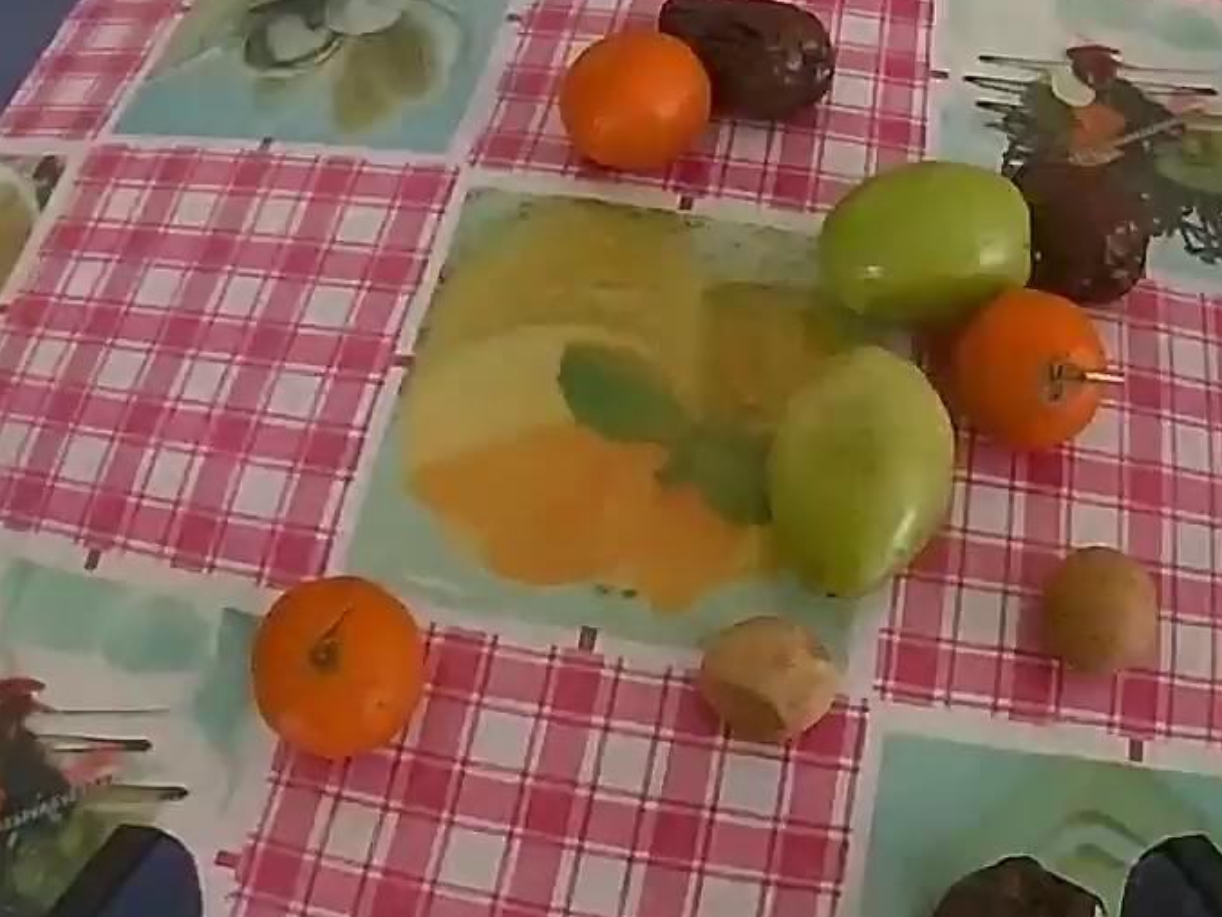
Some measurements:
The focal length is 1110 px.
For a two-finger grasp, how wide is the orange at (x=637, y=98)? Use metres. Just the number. 0.039
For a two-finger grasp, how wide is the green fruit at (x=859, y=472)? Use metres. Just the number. 0.044
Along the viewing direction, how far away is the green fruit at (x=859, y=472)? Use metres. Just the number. 0.215
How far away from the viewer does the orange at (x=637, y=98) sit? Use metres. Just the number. 0.265
